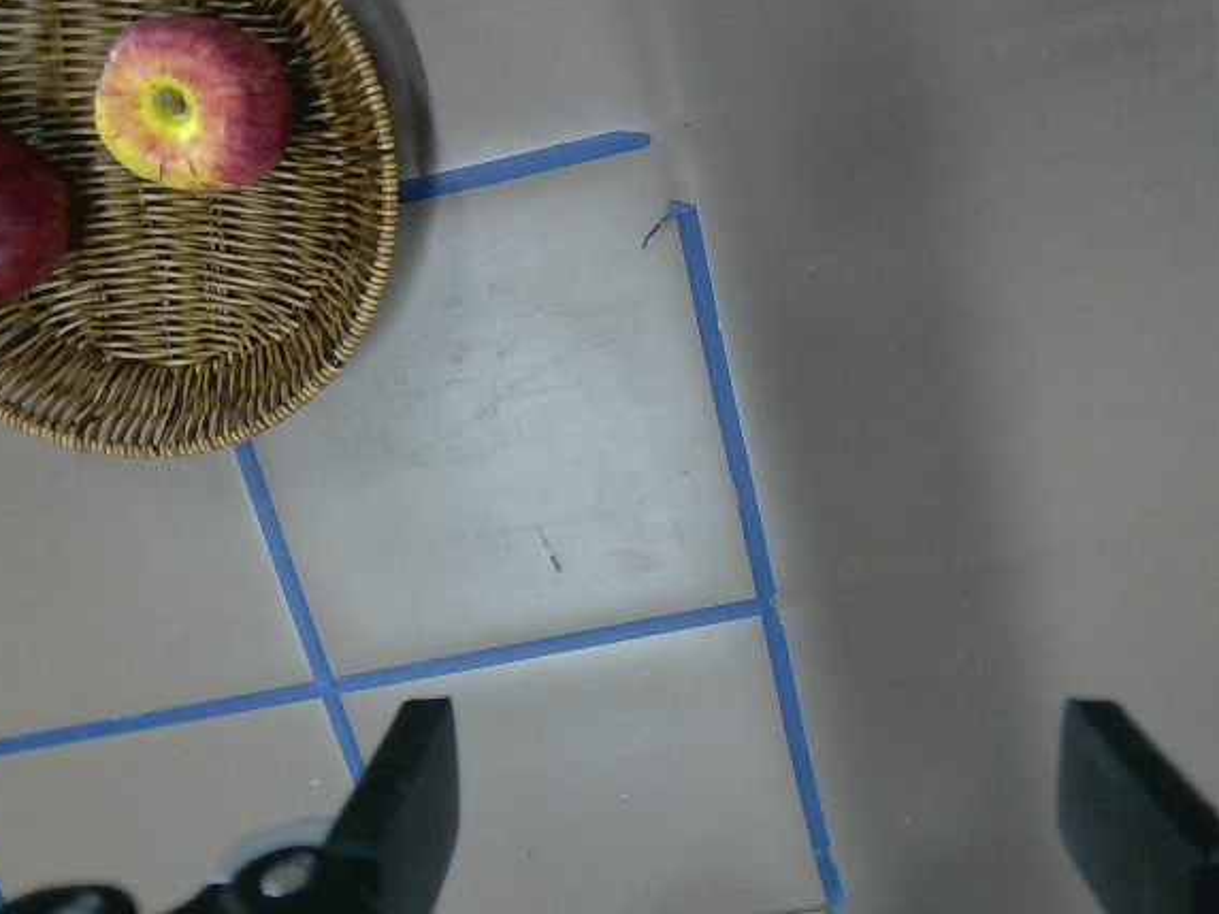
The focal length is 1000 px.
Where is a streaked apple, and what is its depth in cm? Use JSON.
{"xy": [192, 92], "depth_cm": 38.1}
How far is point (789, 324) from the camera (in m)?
0.469
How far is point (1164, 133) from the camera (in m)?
0.438
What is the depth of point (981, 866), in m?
0.557
